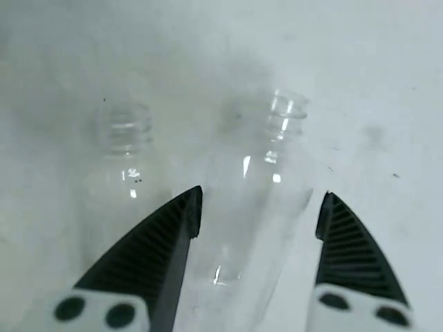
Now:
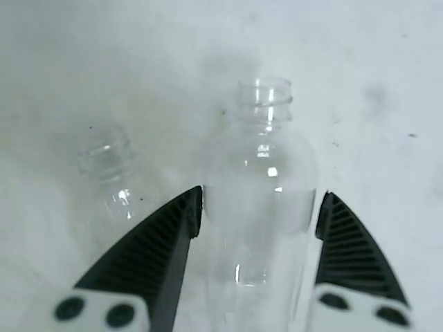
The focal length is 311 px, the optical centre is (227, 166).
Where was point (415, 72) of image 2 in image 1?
[411, 121]
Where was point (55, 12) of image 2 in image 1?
out of view
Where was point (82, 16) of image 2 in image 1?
out of view
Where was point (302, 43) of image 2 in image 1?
[324, 70]
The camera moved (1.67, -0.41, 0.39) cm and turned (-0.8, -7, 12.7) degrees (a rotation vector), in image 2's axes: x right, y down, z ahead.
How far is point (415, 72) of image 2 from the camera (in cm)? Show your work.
Match in image 1: (411, 121)
Lens distortion: small
With the camera's turn undone = (411, 121) rotated by (0.8, 7, -12.7) degrees = (450, 65)
Parallax in x = 450 - 415 = 35 px
Pixels from centre = 450 - 227 = 223 px
Depth = (focal length * move right - pixels from centre * move ahead) / parallax = (311 * 1.67 - 223 * 0.39) / 35 = (519.37 - 86.97) / 35 = 432.4 / 35 = 12.4 cm
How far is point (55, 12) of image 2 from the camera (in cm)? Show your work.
Match in image 1: out of view, so can't triangulate
Estimated depth: about 11.8 cm
